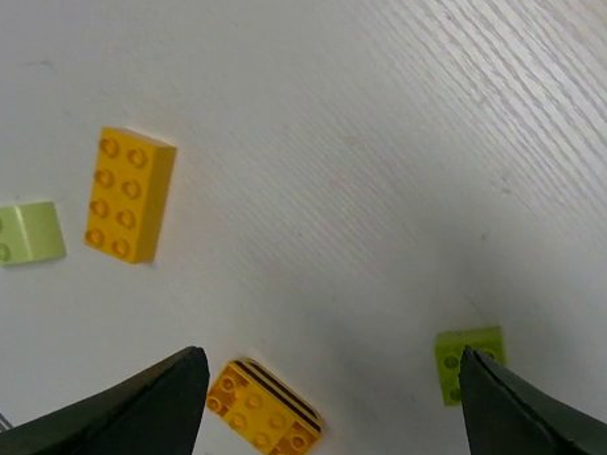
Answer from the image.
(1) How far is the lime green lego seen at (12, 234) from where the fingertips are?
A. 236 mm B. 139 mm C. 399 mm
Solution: A
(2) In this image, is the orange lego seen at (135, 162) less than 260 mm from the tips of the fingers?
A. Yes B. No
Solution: A
